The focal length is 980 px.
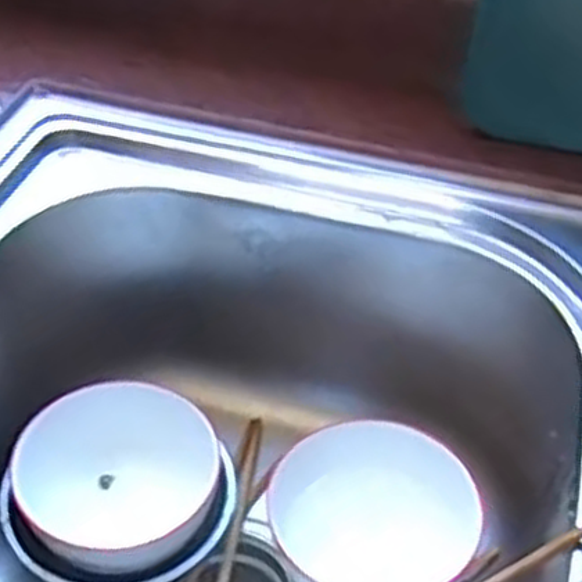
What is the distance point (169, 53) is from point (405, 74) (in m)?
0.174

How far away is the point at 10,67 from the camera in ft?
2.328

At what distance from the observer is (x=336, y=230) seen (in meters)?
0.637

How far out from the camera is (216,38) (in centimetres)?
70.1

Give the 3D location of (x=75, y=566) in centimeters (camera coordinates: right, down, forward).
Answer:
(-13.2, 16.8, 59.8)

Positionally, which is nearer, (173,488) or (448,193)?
(448,193)

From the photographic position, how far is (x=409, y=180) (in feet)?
2.058

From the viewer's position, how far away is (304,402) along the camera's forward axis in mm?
722

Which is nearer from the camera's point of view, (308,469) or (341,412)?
(308,469)

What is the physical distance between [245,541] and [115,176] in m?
0.259

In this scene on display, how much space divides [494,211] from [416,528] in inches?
8.01

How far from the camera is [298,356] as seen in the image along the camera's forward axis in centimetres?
70.8

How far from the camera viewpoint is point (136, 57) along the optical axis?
71.5 cm

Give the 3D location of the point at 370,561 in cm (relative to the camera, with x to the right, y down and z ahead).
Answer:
(4.9, 16.7, 60.8)

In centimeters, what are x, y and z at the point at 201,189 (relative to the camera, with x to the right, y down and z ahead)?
(-5.9, -6.8, 64.3)

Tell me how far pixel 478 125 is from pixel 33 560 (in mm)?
398

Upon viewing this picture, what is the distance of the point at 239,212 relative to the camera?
651 millimetres

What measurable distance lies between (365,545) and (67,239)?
10.80 inches

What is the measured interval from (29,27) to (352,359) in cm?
35.3

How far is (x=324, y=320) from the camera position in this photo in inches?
27.06
